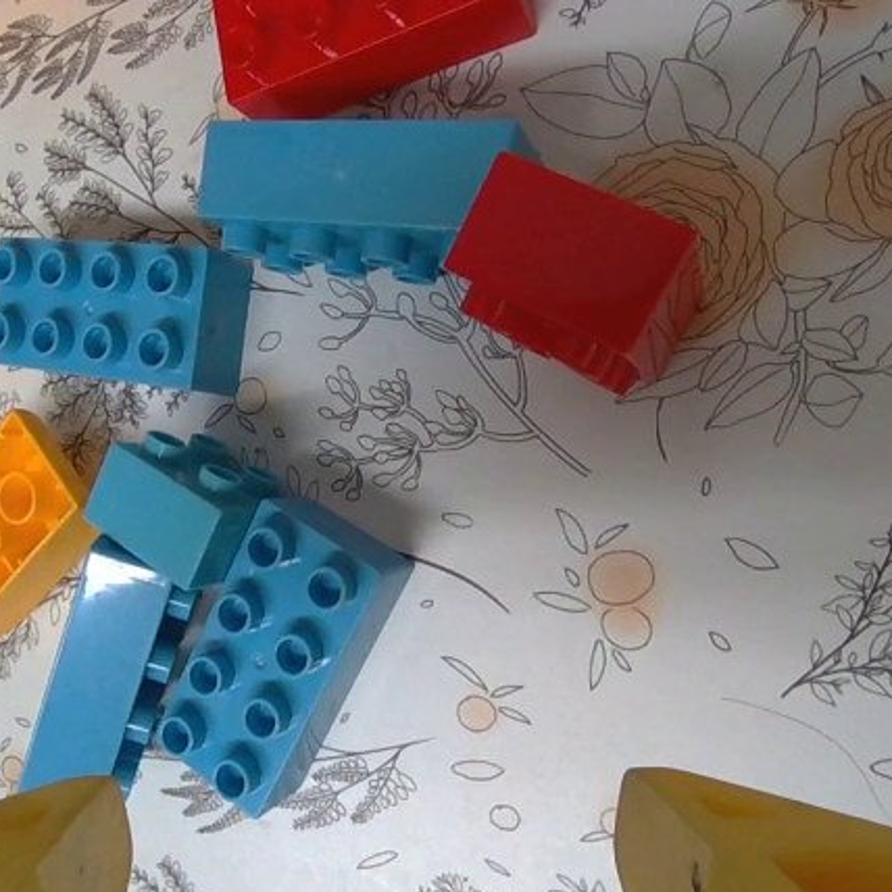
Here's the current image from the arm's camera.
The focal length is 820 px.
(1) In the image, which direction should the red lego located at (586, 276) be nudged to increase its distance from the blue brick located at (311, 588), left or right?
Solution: right
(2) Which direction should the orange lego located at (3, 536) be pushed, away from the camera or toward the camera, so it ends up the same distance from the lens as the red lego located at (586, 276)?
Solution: toward the camera
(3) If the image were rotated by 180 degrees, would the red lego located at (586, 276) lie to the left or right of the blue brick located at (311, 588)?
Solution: left
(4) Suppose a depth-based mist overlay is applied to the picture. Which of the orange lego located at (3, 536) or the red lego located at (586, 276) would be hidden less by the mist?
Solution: the red lego
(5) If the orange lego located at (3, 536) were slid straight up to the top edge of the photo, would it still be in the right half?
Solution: no
